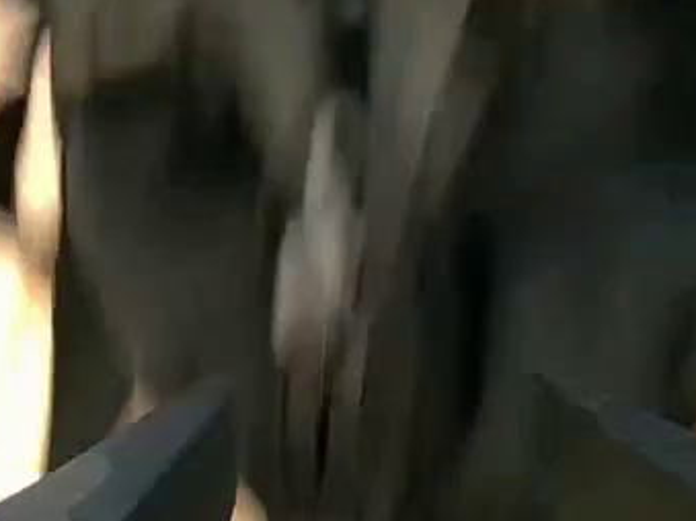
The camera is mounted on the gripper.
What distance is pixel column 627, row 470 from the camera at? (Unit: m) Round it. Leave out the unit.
0.07
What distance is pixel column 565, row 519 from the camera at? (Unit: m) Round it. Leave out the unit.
0.08
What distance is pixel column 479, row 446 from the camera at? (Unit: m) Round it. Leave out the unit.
0.19
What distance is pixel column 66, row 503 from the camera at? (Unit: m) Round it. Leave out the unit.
0.06
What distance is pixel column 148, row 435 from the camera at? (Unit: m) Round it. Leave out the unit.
0.08
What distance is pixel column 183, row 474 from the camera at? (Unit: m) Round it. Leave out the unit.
0.07
